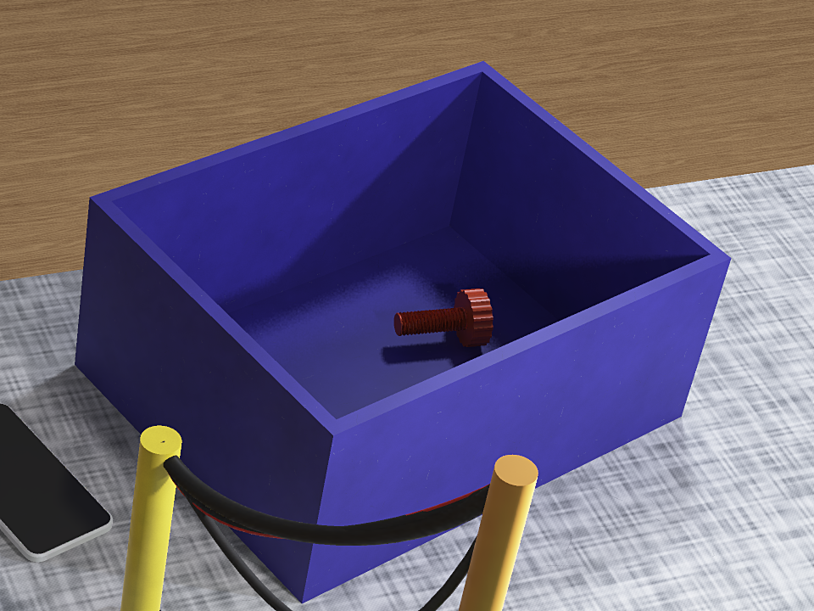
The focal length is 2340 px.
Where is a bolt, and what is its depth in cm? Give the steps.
Pixel: (458, 318)
Opposite edges: (393, 323), (491, 316)
Size in the image = √((491 − 393)² + (323 − 316)²) = 98 px
Physical size ≈ 8.1 cm
Distance from the camera = focal length × physical size / size in the image = 2340 × 8.1 / 98 = 193.4 cm
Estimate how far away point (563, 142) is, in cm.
192.7
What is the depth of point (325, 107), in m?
3.38
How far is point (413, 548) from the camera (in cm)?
177.5
